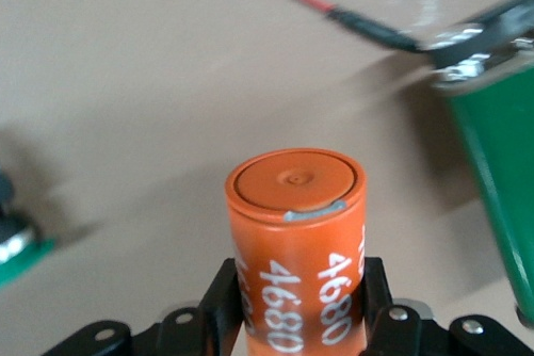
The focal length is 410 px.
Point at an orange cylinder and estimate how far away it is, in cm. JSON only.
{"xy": [296, 201], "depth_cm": 12.1}
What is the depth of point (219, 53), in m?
0.24
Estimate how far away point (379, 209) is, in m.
0.28
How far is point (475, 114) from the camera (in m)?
0.20
